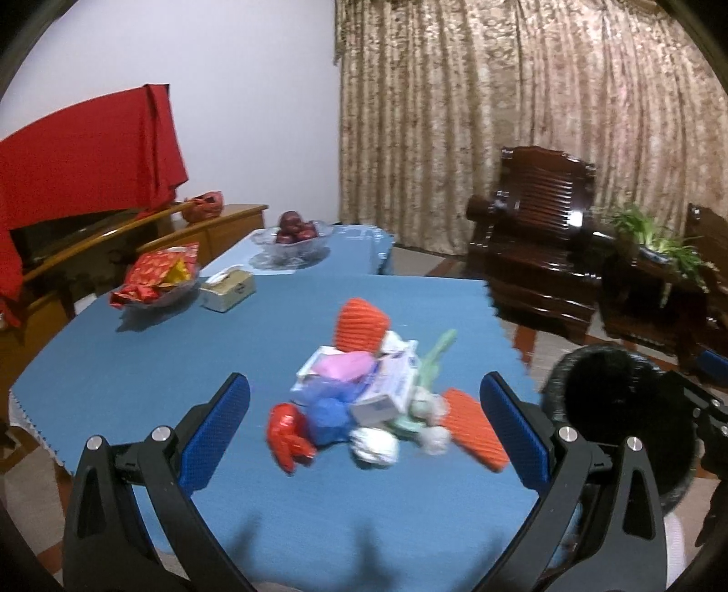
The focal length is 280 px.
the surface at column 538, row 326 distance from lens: 134 cm.
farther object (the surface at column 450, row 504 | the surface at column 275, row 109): The surface at column 275, row 109.
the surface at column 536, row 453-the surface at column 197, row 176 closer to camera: The surface at column 536, row 453.
